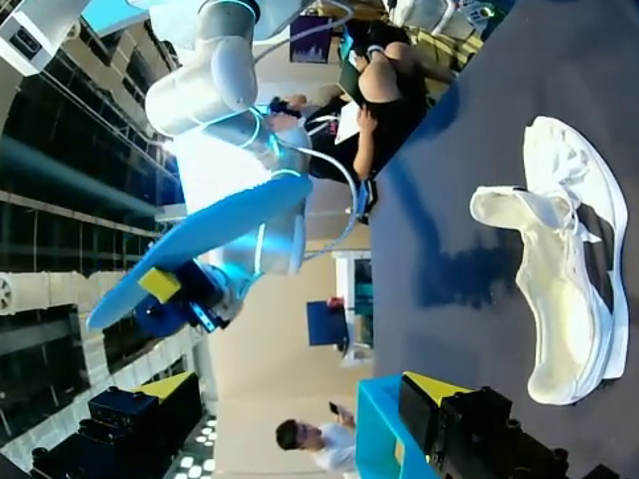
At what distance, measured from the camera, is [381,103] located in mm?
1120

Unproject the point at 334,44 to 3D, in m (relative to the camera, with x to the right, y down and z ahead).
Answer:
(0.172, -1.885, 2.212)

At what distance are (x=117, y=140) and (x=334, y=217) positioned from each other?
5.282 m

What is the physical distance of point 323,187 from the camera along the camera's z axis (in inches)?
87.38

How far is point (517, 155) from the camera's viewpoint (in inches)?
12.30

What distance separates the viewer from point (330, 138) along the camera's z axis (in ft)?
4.672

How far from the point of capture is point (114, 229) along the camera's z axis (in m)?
4.699

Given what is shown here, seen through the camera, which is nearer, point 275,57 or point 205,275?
point 205,275

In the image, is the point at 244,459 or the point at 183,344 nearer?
the point at 244,459

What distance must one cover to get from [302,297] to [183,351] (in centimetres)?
521.3

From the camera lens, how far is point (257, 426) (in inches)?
85.91

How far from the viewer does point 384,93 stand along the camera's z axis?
105.4 cm

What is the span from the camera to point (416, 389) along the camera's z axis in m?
0.086

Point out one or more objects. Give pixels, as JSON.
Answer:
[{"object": "shoe", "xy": [568, 266]}]

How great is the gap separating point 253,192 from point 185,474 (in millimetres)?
6453

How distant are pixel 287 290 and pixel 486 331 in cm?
211.4

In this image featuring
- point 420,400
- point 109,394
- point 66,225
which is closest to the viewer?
point 109,394

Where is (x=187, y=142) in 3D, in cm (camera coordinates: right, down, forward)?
(-87.4, -68.1, 166.5)
